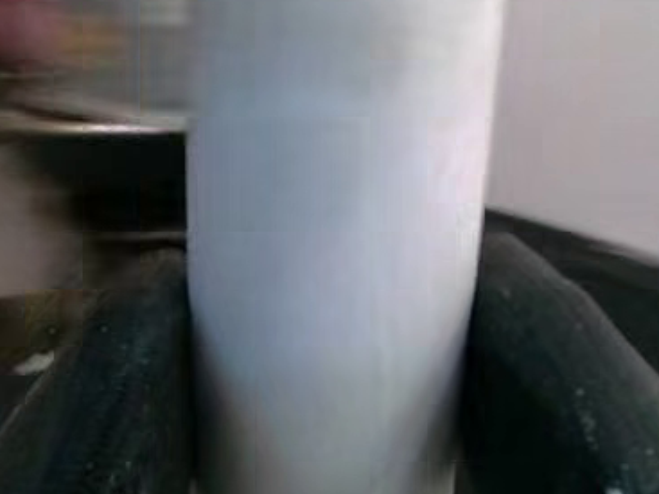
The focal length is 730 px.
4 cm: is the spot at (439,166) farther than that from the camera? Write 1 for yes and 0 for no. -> 1
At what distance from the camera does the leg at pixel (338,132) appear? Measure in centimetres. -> 6.6 cm.
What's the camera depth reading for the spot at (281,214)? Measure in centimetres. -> 6.9 cm.
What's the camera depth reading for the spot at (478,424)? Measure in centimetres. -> 8.1 cm.
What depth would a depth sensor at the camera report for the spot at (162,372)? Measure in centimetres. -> 7.1 cm.
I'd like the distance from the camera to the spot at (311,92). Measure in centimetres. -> 6.5 cm.
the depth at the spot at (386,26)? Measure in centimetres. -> 6.4 cm.
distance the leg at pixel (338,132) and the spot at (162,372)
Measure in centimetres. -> 2.9 cm.
